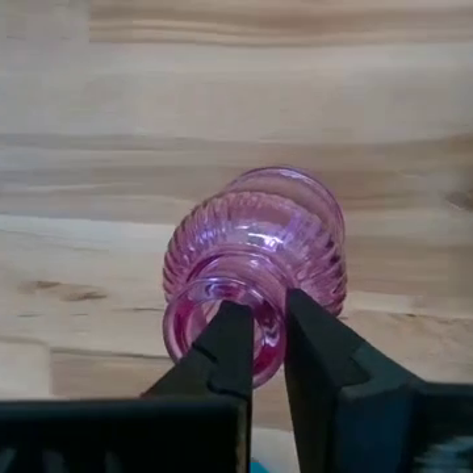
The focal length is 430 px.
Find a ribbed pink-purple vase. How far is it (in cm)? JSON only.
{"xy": [256, 242], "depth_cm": 11.6}
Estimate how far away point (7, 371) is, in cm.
31.5
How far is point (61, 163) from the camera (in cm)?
26.8
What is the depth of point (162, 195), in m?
0.259
